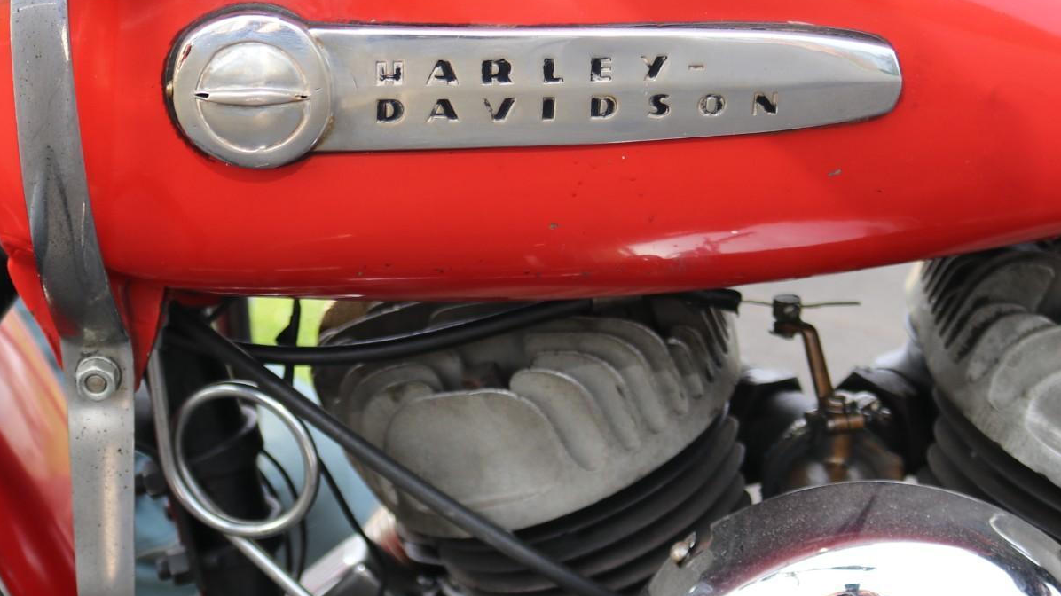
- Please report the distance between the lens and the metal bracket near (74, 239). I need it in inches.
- About 30.8 inches.
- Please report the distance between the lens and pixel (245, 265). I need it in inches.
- About 31.6 inches.
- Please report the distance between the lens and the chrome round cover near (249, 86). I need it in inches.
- About 29.8 inches.
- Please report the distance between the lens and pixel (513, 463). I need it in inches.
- About 34.6 inches.
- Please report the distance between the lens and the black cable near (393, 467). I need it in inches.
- About 34.3 inches.
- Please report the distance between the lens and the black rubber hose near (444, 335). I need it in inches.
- About 34.6 inches.
